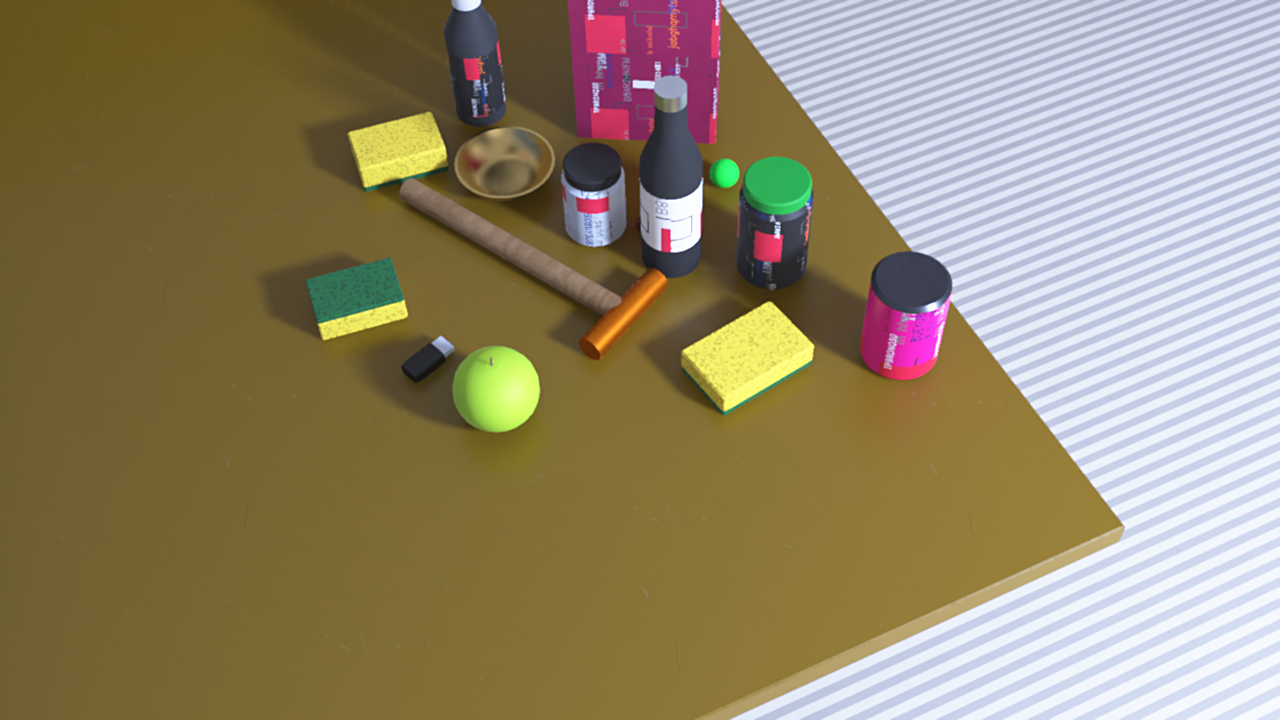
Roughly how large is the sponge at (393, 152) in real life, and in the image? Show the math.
Physical size ≈ 9.3 cm
Edges: (355, 162), (441, 140)
Size in the image = sqrt((441 - 355)^2 + (162 - 140)^2) = 89 px
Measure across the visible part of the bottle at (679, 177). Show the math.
Physical size ≈ 5.7 cm
Edges: (640, 177), (701, 177)
Size in the image = 701 - 640 = 61 px
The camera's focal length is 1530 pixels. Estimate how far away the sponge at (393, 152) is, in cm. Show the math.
Depth = focal length * physical size / size in the image = 1530 * 9.3 / 89 = 159.9 cm
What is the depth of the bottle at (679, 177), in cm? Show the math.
Depth = focal length * physical size / size in the image = 1530 * 5.7 / 61 = 143.0 cm
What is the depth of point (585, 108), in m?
1.62
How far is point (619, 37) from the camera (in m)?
1.54
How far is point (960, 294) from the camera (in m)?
2.52
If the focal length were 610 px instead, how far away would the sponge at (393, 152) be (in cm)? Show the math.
Depth = focal length * physical size / size in the image = 610 * 9.3 / 89 = 63.7 cm
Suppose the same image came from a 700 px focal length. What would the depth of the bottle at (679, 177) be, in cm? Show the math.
Depth = focal length * physical size / size in the image = 700 * 5.7 / 61 = 65.4 cm
